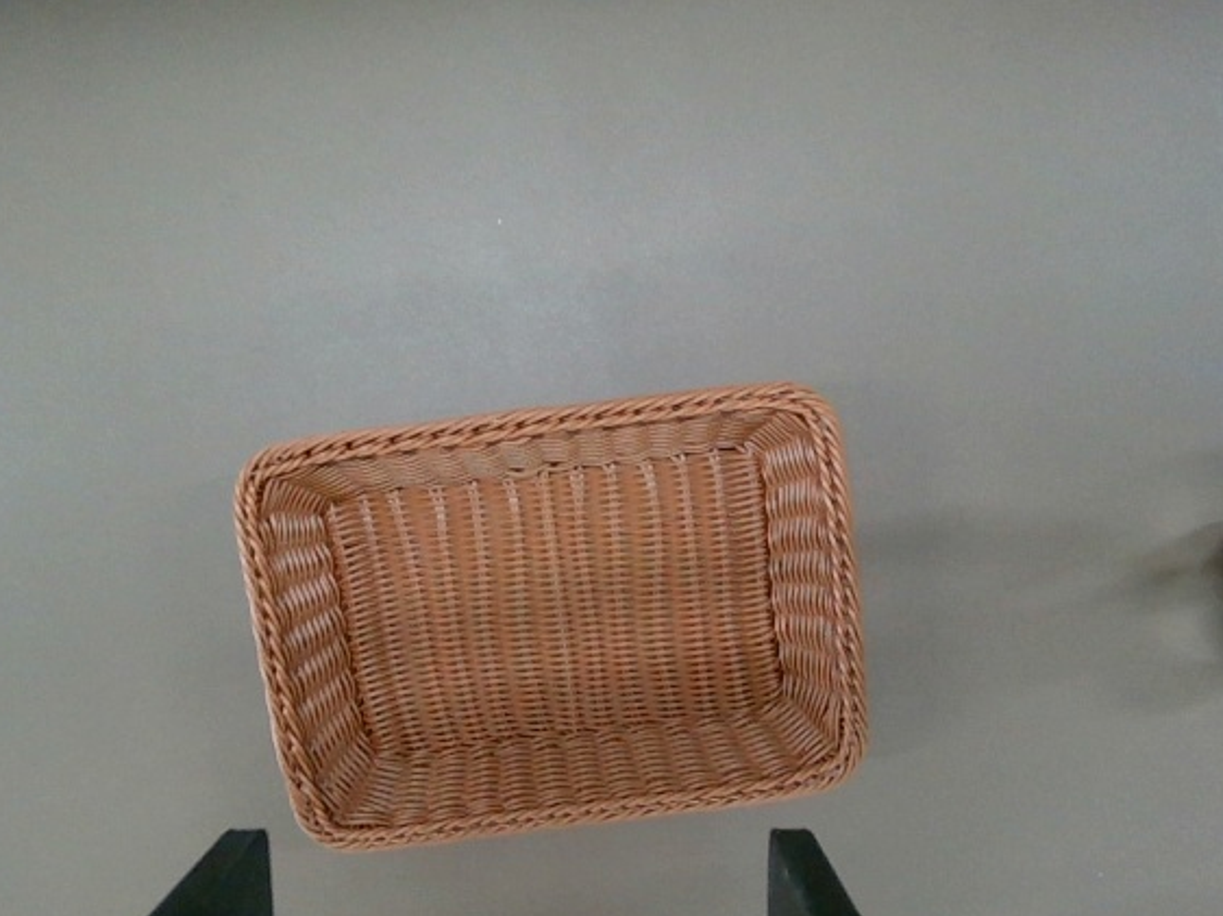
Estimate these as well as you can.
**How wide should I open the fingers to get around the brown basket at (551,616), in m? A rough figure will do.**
From the image, the width of the brown basket at (551,616) is estimated at 0.24 m.

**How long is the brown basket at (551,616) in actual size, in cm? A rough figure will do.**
Measured along its longest side, the brown basket at (551,616) is about 34 cm.

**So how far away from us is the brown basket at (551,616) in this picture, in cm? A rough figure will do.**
The brown basket at (551,616) lies at roughly 54 cm from the camera.

